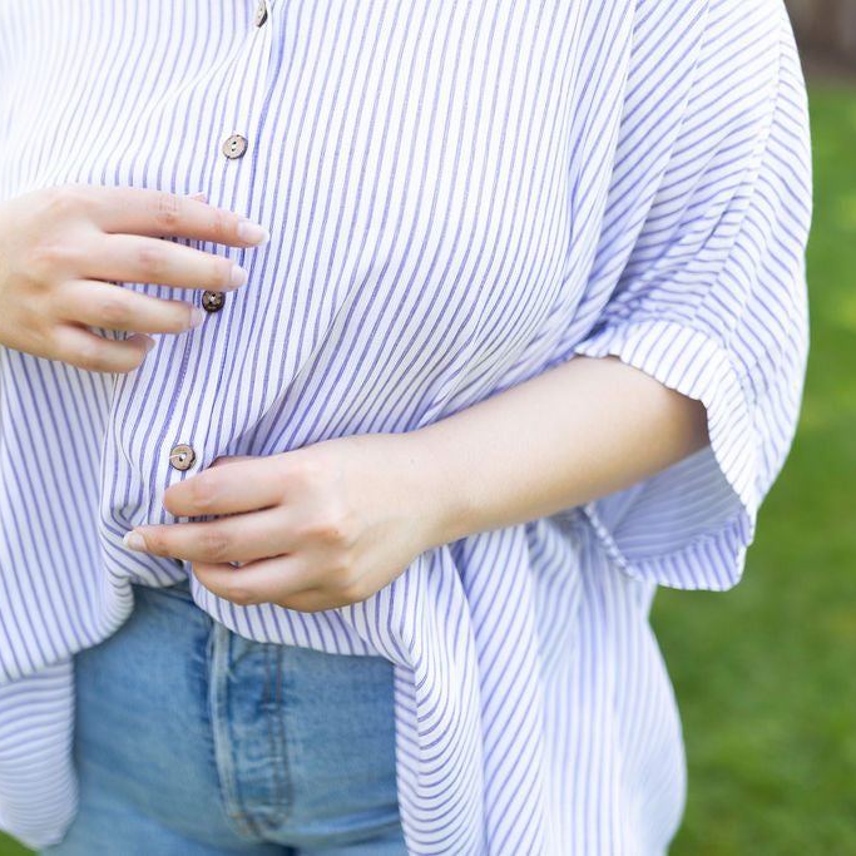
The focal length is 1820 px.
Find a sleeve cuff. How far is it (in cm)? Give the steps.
Position in the image: (697, 486)
Edges: (674, 322), (689, 587)
Apparent span = √((689 − 674)² + (587 − 322)²) = 265 px
Real span ≈ 15.0 cm
Distance from the camera = focal length × real span ÷ apparent span = 1820 × 15.0 ÷ 265 = 103.0 cm
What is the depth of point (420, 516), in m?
0.924
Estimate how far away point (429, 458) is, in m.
0.934
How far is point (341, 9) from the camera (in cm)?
92.4
